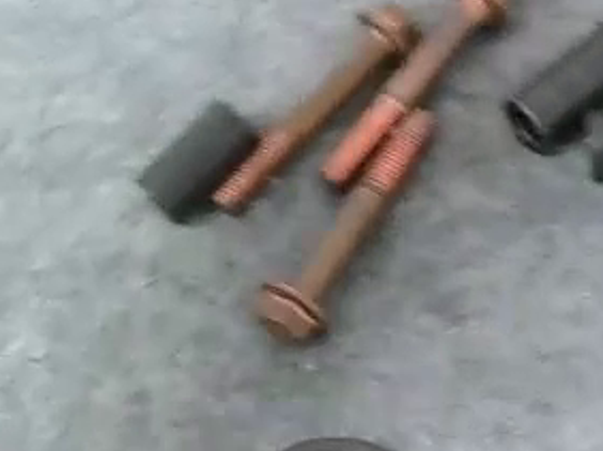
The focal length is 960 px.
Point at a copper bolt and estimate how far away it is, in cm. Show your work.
Position in the image: (392, 35)
Edge pixels: (214, 201), (405, 11)
Apparent size = √((405 - 214)² + (201 - 11)²) = 269 px
Actual size ≈ 7.4 cm
Distance from the camera = focal length × actual size / apparent size = 960 × 7.4 / 269 = 26.4 cm
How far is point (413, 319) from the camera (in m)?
0.247
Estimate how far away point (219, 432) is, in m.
0.247
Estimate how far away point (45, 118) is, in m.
0.304
